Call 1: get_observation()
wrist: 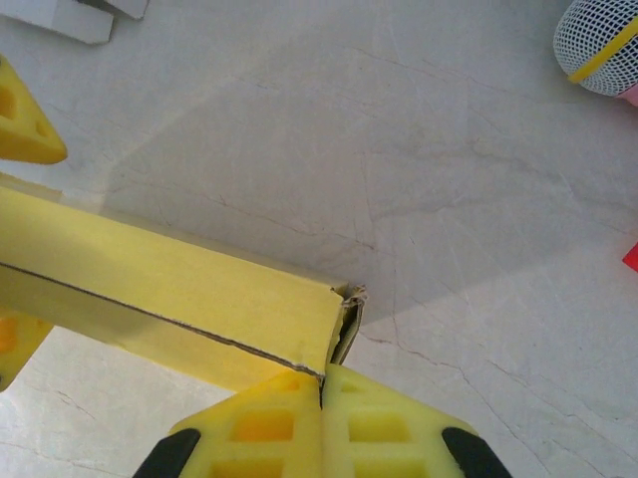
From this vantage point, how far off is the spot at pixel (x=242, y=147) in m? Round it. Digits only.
0.25
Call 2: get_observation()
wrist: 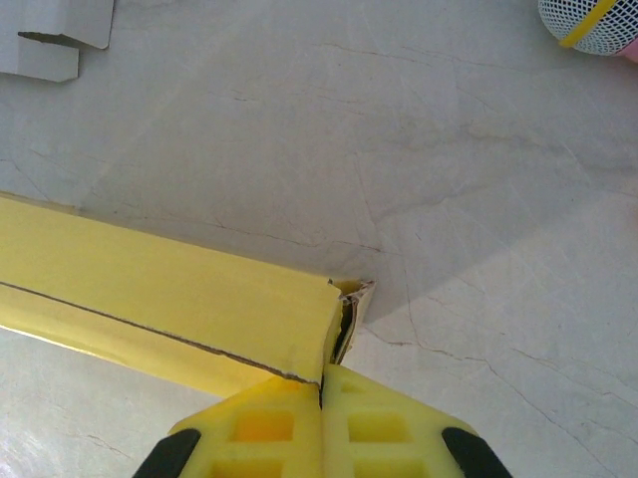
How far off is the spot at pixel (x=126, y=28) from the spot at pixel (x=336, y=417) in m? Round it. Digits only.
0.29
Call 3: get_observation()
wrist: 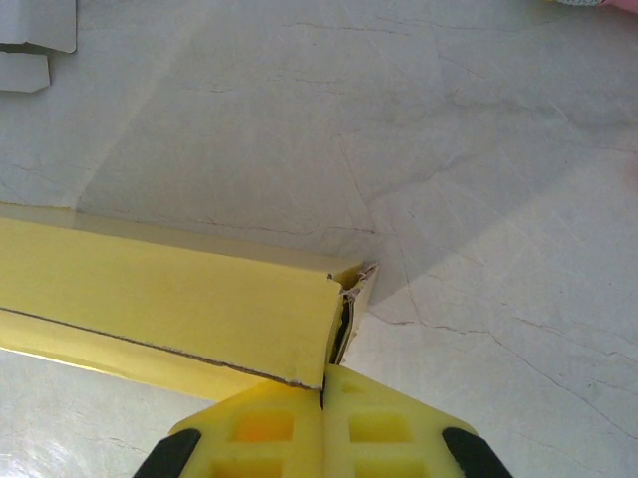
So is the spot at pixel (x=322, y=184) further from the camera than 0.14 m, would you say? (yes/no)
yes
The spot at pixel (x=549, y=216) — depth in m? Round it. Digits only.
0.20
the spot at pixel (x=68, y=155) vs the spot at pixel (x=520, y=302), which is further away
spot at pixel (x=68, y=155)
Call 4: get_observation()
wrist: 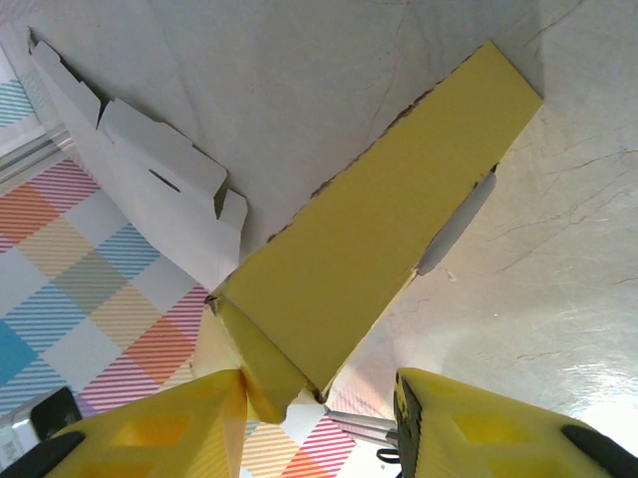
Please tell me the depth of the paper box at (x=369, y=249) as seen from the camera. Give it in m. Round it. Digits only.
0.10
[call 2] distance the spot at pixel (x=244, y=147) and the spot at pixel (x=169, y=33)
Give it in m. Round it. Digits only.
0.10
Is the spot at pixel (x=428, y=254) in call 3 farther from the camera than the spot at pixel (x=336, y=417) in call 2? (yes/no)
yes
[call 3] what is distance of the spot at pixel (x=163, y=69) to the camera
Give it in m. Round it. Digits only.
0.24
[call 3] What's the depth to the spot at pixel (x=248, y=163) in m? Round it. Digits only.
0.23
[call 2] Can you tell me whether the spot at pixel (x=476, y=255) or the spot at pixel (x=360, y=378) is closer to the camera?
spot at pixel (x=360, y=378)
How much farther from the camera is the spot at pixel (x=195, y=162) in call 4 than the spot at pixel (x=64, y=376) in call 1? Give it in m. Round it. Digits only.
0.09
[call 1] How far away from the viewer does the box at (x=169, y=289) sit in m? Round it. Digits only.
0.10
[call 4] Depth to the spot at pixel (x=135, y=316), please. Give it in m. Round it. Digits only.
0.69
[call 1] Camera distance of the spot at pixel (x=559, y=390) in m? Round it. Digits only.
0.21
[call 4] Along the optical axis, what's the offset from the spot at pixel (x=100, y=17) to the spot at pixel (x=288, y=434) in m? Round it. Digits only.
0.42
